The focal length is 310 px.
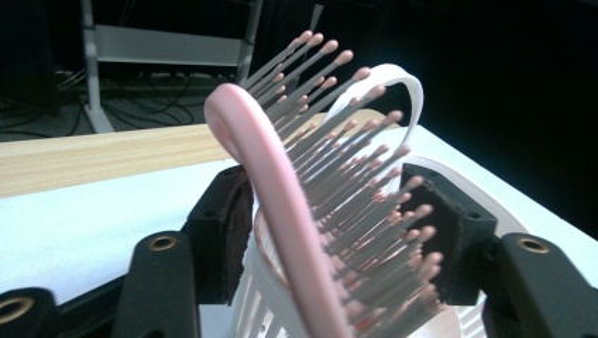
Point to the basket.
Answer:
(264,296)

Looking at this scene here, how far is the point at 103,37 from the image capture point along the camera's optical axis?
1281 mm

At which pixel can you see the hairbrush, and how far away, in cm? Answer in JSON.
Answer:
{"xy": [282, 204], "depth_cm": 6.5}

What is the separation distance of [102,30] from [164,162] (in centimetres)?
130.3

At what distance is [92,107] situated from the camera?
4.516 feet

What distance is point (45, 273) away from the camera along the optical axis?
0.571 ft

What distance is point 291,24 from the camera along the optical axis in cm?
216.4

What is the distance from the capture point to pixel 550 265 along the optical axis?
0.204ft

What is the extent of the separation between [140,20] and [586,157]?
188.7cm

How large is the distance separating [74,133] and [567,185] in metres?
1.835

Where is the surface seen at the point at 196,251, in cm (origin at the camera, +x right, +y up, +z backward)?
(-2.5, -2.0, -7.4)

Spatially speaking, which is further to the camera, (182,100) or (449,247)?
(182,100)

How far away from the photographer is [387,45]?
1.382m

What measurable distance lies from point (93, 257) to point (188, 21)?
5.699 feet

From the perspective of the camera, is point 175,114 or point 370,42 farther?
point 175,114

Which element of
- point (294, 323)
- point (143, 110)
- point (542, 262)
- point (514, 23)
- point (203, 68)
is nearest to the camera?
point (542, 262)

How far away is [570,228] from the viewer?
16.27 inches

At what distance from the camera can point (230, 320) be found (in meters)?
0.183

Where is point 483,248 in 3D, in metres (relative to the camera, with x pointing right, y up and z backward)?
(0.046, -0.020, -0.075)
